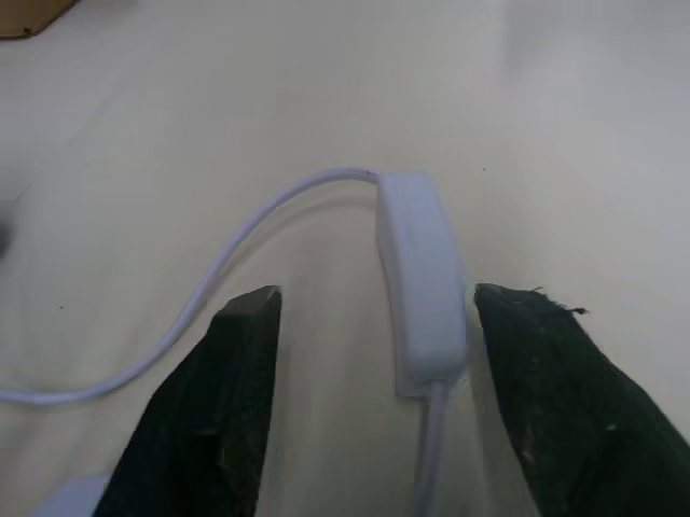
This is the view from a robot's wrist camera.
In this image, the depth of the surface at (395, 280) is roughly 10.4 cm.
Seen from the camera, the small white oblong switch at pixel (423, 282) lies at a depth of 9.5 cm.
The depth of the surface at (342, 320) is 12.2 cm.
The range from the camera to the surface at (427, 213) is 10.6 cm.
